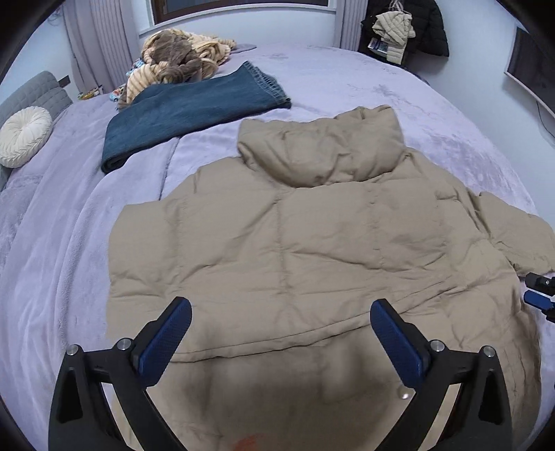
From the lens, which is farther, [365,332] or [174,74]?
[174,74]

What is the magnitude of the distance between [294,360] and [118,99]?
0.870 metres

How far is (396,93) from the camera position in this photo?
1.657ft

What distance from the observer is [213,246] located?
0.622ft

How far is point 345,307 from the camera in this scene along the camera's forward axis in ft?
0.521

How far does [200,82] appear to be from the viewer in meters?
0.409

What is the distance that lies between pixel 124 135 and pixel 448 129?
788 millimetres

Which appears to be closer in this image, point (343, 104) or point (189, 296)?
point (189, 296)

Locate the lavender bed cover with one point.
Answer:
[55,263]

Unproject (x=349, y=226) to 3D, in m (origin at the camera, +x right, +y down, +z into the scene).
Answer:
(0.067, -0.010, 0.198)

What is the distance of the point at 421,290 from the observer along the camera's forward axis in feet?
0.573

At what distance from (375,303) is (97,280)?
0.291m

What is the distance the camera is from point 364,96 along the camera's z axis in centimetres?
46.5

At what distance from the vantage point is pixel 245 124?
0.898ft

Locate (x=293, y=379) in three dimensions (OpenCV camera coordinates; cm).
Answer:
(1.1, 10.6, 13.4)

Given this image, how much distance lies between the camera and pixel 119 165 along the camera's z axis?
0.320m

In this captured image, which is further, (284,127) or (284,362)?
(284,127)

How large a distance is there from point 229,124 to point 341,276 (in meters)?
0.344
